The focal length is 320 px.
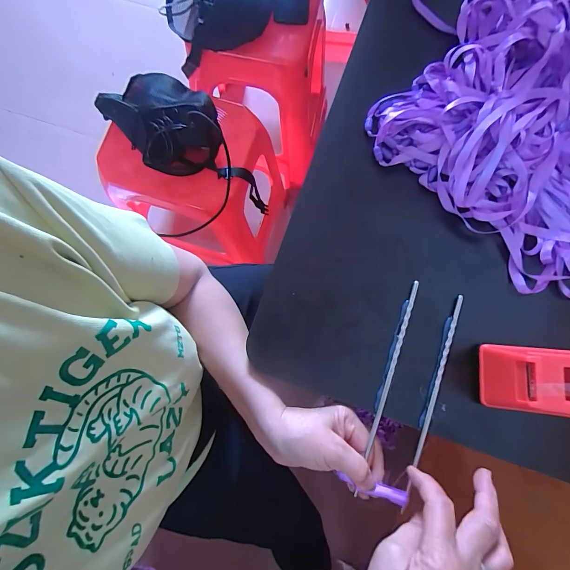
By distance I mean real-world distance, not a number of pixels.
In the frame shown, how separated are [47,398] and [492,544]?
352mm

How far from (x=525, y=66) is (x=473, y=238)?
0.652 ft

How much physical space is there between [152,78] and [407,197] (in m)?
0.601

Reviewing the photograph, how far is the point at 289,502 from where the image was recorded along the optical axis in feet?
2.056

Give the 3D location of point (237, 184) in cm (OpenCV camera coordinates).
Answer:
(-10.0, -21.2, 68.4)

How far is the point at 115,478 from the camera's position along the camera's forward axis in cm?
24.8

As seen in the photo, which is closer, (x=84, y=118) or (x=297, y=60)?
(x=297, y=60)

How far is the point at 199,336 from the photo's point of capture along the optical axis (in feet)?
1.183

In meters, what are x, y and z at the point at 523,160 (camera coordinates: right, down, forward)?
(0.253, -0.132, 0.343)

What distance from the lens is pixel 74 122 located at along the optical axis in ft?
5.356

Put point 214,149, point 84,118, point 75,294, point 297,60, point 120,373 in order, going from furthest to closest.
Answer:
point 84,118 → point 297,60 → point 214,149 → point 120,373 → point 75,294

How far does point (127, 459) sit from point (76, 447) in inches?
2.35

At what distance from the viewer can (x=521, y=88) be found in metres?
0.351

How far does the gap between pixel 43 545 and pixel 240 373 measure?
18.7cm

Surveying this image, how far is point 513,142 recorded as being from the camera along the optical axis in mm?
336

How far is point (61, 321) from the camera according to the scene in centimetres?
19.8

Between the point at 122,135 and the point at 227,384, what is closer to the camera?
the point at 227,384

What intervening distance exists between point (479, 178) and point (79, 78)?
6.456 feet

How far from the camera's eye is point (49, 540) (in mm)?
200

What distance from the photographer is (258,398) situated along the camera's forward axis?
328 mm

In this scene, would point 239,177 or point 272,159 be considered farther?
point 272,159

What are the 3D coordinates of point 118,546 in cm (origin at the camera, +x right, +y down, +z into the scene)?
(-12.8, 20.0, 24.7)

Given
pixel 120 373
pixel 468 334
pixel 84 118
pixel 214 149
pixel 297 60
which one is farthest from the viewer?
pixel 84 118
